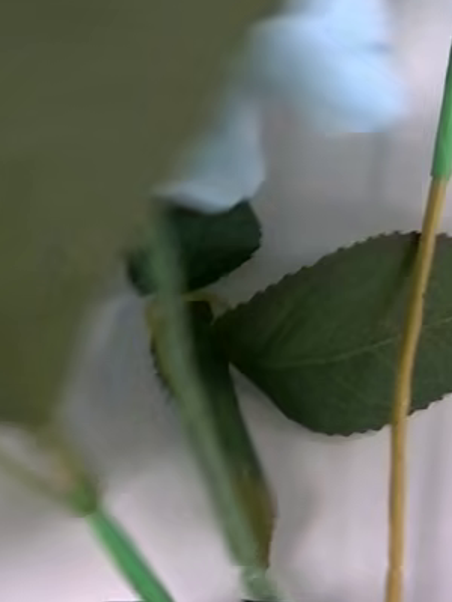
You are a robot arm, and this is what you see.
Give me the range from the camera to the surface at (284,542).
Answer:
5.0 inches
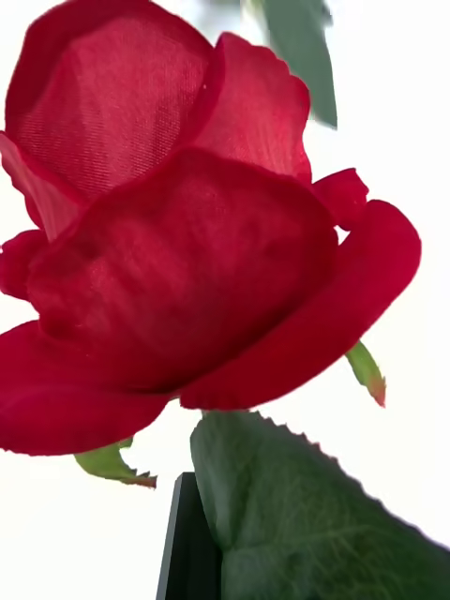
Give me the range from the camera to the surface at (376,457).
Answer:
10.2 inches
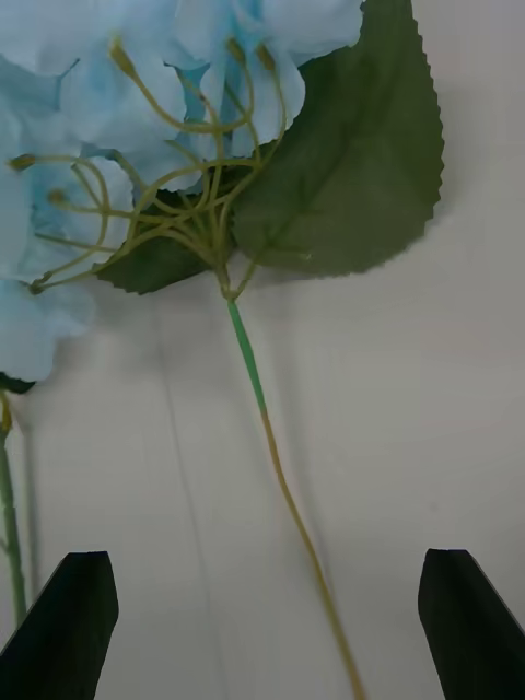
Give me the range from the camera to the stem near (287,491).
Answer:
7.4 inches
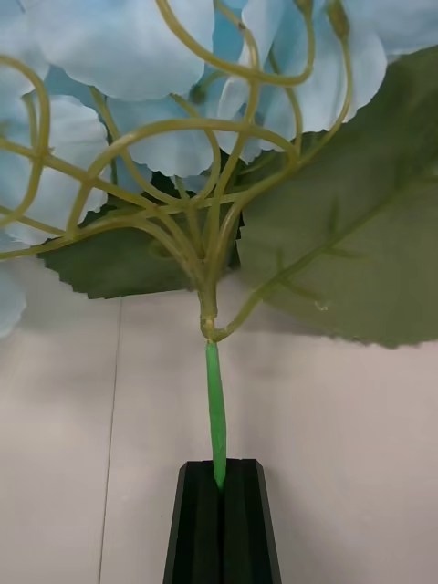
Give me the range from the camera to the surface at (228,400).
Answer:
4.3 inches
